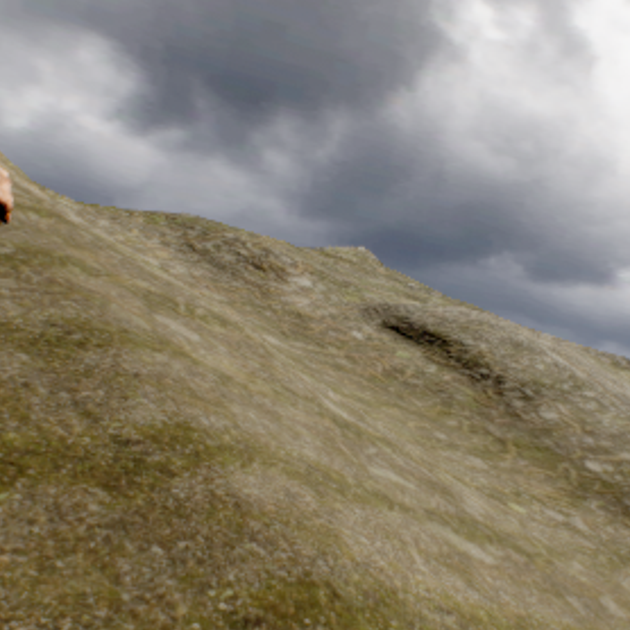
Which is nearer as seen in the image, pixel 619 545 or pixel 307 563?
pixel 307 563

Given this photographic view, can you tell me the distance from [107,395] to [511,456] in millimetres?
16834

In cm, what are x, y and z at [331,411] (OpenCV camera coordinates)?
(44, 210, 1552)

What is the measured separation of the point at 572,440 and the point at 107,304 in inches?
719

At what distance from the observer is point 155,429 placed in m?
9.76

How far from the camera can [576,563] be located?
15878 millimetres

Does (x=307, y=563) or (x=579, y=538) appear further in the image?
(x=579, y=538)

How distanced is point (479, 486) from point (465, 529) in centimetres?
570

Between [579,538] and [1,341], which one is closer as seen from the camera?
[1,341]

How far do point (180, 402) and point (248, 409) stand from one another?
1.55 meters

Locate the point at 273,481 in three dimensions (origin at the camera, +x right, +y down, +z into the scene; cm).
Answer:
(-51, 227, 983)

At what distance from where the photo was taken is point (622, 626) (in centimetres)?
1326

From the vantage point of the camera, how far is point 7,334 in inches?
435

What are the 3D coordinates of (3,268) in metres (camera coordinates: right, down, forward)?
(-5.20, -0.75, 13.09)

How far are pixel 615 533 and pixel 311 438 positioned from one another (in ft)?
39.1

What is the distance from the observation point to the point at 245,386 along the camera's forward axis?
43.4 ft

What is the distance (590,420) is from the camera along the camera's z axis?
27.8 m

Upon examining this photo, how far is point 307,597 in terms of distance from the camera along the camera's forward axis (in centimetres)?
749

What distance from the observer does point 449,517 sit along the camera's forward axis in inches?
539

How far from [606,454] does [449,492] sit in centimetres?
1185

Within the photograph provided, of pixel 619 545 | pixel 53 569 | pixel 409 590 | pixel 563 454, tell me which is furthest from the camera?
pixel 563 454

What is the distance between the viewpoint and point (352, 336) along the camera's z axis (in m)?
32.0

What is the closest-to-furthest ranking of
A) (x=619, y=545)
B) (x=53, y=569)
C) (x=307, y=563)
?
(x=53, y=569) → (x=307, y=563) → (x=619, y=545)
